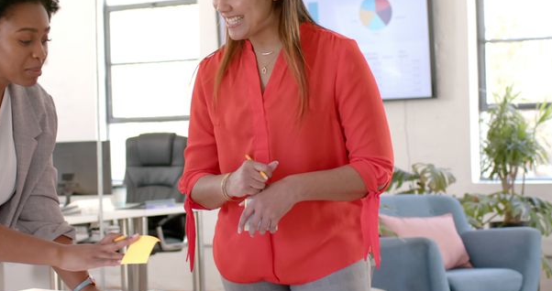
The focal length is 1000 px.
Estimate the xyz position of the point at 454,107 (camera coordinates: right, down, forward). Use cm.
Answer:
(125, -27, 711)

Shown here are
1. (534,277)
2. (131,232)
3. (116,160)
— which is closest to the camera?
(534,277)

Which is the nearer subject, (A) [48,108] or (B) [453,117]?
(A) [48,108]

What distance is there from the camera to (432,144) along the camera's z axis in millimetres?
7211

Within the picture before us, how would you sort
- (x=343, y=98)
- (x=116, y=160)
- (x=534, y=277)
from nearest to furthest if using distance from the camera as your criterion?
(x=343, y=98) → (x=534, y=277) → (x=116, y=160)

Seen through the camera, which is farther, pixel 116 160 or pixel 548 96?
pixel 116 160

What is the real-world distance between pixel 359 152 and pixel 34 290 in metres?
1.00

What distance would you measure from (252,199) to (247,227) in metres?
0.07

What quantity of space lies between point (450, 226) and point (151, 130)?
12.1ft

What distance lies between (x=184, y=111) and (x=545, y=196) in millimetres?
3086

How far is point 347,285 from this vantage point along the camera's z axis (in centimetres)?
211

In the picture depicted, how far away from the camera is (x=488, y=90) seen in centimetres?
719

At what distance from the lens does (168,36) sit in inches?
333

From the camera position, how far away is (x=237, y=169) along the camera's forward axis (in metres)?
2.06

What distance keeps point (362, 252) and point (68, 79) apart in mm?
6777

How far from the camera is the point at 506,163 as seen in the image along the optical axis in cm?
665

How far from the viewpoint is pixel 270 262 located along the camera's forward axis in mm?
2109

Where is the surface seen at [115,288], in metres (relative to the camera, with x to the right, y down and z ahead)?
(-1.28, 1.15, 7.90)

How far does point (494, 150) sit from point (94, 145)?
2.58 metres

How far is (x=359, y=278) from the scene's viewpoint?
7.04ft

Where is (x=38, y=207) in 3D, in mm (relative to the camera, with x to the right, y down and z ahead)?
(-557, 146, 2319)

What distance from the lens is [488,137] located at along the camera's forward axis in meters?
6.57

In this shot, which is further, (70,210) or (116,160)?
(116,160)
